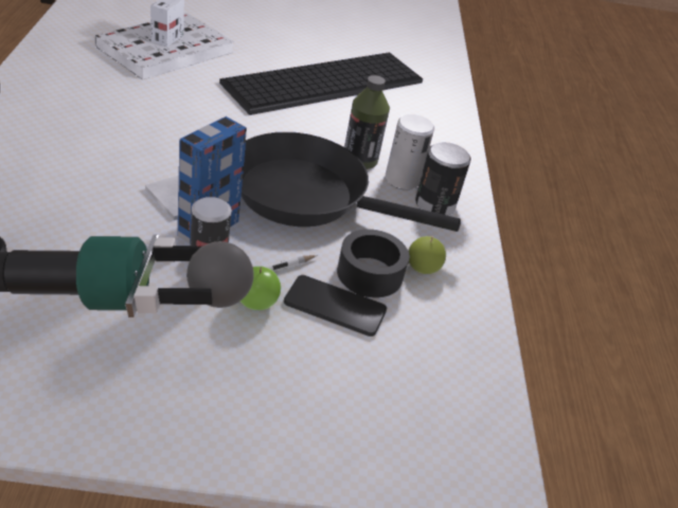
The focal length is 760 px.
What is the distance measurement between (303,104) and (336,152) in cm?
21.8

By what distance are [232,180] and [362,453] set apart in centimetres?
45.8

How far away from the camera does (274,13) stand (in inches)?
72.62

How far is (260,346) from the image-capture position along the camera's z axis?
1025 mm

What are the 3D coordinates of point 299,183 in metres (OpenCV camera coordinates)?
(-0.069, -0.122, 1.317)

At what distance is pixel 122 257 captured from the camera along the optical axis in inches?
28.75

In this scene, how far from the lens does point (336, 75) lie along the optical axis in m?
1.61

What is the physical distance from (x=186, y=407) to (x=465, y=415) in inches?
14.08

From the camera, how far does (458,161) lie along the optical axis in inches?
49.27

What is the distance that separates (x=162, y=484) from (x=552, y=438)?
1361mm

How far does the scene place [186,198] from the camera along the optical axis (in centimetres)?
110.9

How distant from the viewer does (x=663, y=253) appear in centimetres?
266.5

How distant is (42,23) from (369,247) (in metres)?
0.94

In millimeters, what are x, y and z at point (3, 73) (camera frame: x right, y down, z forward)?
(-638, -344, 1447)

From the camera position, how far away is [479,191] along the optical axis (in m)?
1.39

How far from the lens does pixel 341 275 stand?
114.2cm

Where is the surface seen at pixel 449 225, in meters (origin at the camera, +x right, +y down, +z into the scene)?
(0.174, -0.044, 1.189)

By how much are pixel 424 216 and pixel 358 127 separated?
23.4 cm
